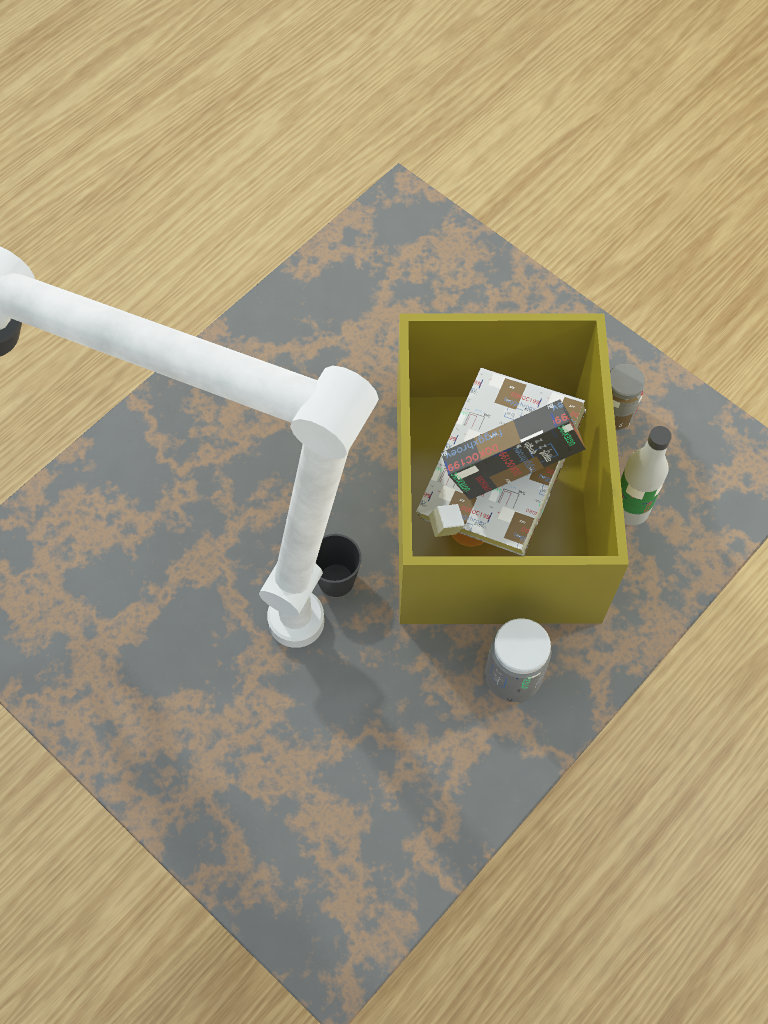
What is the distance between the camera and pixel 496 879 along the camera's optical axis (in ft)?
8.697

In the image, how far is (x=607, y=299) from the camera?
10.754ft

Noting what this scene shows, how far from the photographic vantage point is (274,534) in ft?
6.458

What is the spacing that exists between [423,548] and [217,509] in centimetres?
32.4

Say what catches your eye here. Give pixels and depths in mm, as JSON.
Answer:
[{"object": "cup", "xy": [338, 564], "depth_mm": 1943}, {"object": "box", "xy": [513, 450], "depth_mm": 1735}]

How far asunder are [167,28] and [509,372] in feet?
7.163

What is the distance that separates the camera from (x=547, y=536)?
6.456 ft

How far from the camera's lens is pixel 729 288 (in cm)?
329.6

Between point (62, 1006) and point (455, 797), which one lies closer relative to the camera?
point (455, 797)

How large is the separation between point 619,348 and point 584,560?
539mm

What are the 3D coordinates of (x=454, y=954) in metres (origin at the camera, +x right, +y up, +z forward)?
(0.142, -0.889, 2.586)

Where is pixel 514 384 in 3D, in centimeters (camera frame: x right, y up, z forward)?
(19.0, 18.5, 187.2)

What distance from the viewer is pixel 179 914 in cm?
261.5

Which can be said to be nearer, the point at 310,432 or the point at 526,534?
the point at 310,432

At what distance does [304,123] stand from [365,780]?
224.7 cm

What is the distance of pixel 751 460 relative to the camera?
2.031 metres

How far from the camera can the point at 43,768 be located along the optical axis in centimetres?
274.2
